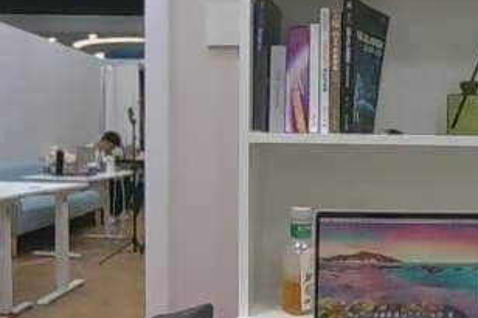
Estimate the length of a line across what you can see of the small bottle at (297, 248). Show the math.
True size: about 20.3 cm
Edge pixels: (297, 207), (297, 314)
Size in the image = 314 - 207 = 107 px
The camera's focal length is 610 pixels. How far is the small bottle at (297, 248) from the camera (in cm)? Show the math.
Depth = focal length * true size / size in the image = 610 * 20.3 / 107 = 115.7 cm
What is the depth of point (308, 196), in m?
1.38
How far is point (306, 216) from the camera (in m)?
1.16
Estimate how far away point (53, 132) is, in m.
6.62
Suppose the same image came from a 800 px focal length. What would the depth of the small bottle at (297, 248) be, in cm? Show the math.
Depth = focal length * true size / size in the image = 800 * 20.3 / 107 = 151.8 cm
